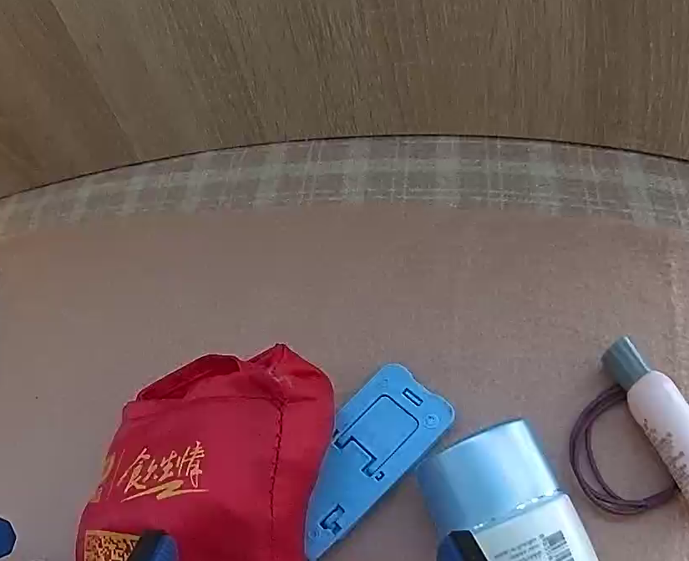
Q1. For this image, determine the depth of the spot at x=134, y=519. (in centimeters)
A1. 14cm.

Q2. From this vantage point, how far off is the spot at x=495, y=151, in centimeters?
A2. 25cm.

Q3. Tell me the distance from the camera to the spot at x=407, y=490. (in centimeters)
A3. 17cm.

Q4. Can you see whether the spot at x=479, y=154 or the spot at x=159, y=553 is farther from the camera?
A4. The spot at x=479, y=154.

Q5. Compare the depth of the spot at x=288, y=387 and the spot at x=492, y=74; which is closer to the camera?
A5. The spot at x=288, y=387.

